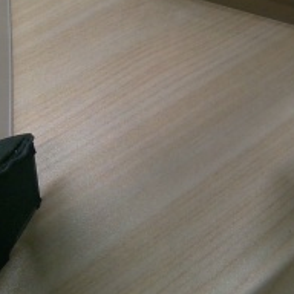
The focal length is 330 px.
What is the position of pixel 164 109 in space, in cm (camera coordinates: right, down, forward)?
(0.6, -1.3, 11.6)

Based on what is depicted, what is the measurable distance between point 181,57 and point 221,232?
2.59 inches

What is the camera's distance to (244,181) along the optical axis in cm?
10.6

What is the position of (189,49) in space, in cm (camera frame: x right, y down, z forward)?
(1.6, -3.8, 12.8)

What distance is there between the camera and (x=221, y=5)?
0.139m

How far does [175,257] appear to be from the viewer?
0.314 ft

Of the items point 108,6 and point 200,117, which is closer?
point 200,117

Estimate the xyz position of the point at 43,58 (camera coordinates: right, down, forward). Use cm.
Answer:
(-3.9, -3.3, 12.4)

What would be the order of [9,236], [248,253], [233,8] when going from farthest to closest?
[233,8]
[248,253]
[9,236]

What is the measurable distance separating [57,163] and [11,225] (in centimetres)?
3.4

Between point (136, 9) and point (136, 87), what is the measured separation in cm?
3.9

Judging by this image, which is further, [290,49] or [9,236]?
[290,49]

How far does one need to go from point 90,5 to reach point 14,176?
0.089 metres

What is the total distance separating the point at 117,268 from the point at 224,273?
30 millimetres

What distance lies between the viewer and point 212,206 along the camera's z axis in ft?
0.335

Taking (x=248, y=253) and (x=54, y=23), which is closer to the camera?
(x=248, y=253)

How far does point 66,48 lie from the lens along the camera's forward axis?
0.126 metres

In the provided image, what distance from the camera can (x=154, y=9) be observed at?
5.33 inches

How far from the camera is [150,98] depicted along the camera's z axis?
118 millimetres

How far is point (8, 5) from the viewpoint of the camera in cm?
13.5

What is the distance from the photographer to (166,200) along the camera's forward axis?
10.2 centimetres

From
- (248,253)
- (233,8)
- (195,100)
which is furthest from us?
(233,8)
